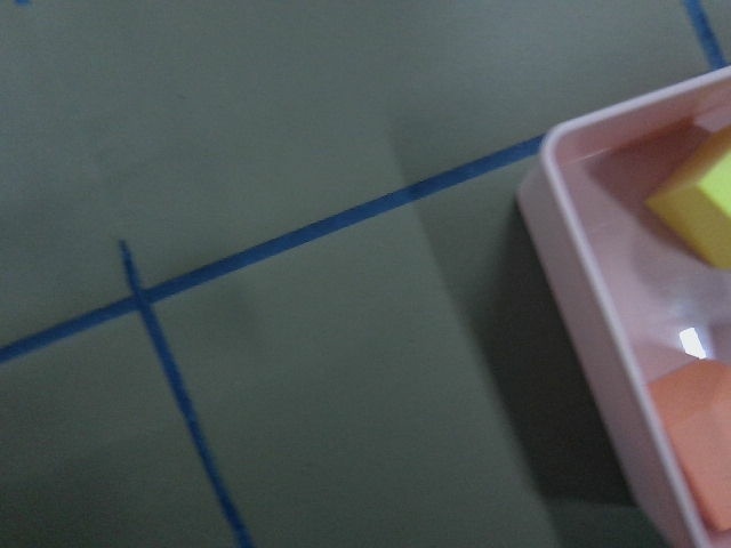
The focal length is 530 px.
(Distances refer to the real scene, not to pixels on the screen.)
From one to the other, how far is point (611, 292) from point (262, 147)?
24.1cm

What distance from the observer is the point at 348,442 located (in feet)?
1.13

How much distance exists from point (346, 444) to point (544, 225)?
185 mm

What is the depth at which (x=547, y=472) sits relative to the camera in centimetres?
34.0

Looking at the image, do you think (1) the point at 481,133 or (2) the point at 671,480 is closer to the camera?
(2) the point at 671,480

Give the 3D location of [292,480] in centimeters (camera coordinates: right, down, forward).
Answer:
(-4.8, 13.3, 34.8)

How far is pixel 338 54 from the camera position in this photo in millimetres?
340

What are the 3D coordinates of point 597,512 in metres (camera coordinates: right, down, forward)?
(0.148, 0.150, 0.338)

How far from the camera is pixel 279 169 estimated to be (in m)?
0.34

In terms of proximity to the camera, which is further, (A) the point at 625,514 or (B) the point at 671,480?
(A) the point at 625,514

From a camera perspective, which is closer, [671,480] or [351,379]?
[671,480]

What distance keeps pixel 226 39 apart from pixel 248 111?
0.05 metres

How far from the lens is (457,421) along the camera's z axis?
342mm

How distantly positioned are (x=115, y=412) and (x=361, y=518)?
17.7cm

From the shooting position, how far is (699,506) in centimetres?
28.0

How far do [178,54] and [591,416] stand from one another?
35.2 centimetres

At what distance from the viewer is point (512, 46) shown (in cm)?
33.5

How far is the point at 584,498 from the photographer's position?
0.34 metres

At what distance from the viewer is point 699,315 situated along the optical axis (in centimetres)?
33.4

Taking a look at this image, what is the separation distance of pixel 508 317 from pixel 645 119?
13.7cm

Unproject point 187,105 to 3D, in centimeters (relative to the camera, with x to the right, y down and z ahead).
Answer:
(-11.5, -11.1, 34.4)
